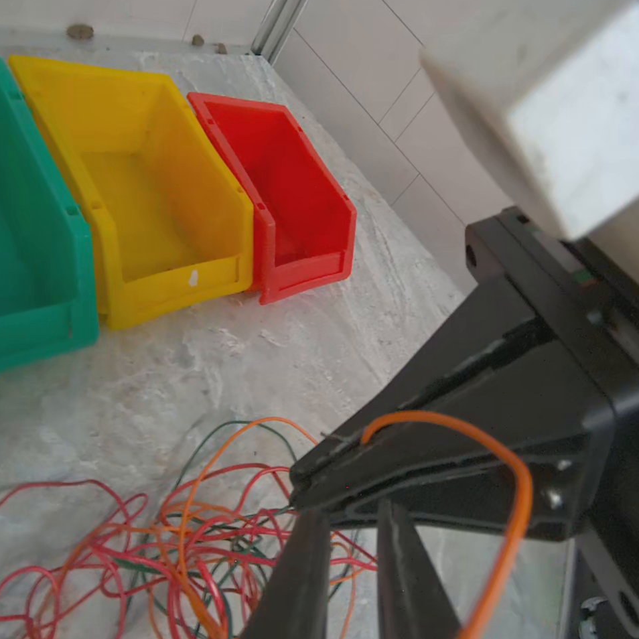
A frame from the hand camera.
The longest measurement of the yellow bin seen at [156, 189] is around 18 cm.
